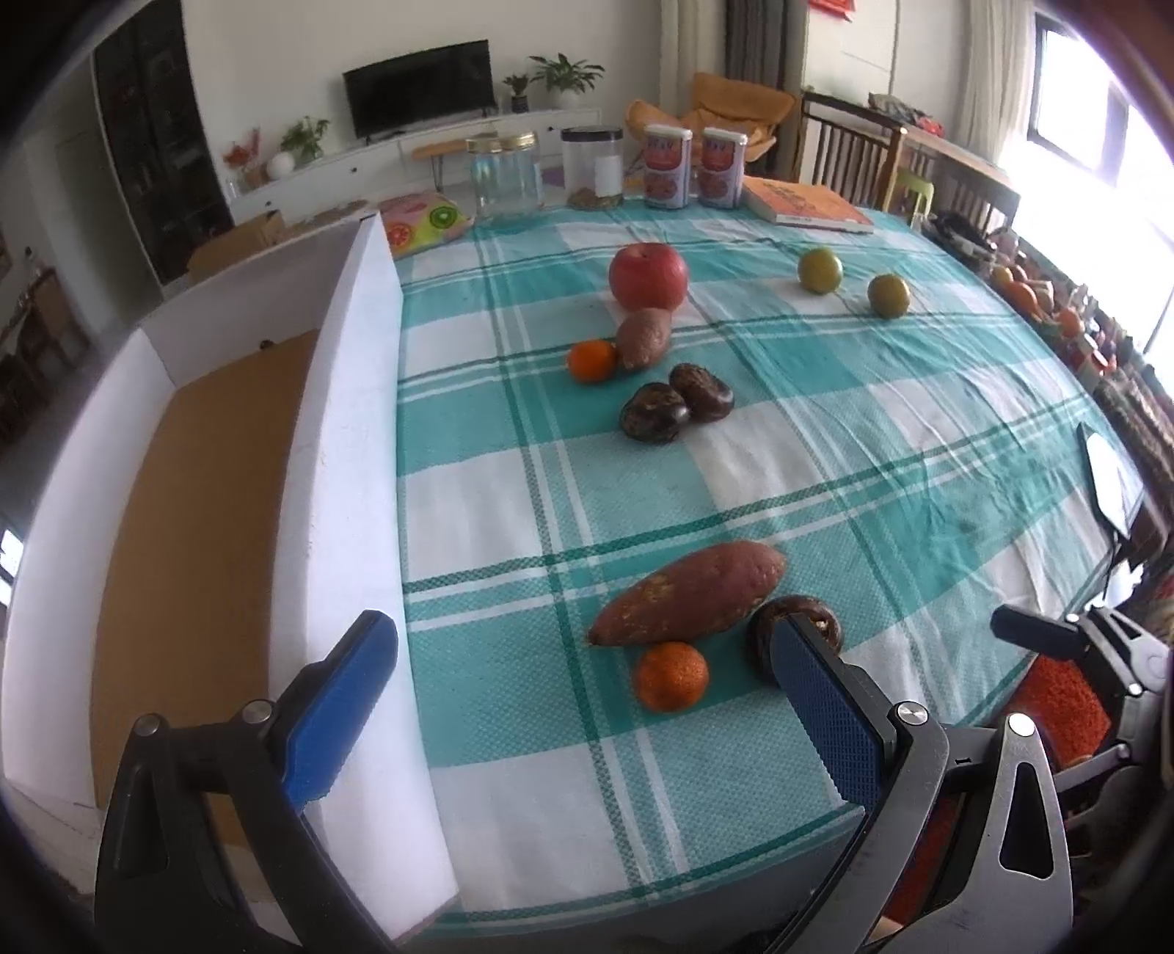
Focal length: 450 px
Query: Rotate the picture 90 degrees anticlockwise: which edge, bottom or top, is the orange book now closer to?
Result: top
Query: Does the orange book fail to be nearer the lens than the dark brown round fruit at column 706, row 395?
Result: yes
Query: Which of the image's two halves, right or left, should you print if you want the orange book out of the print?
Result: left
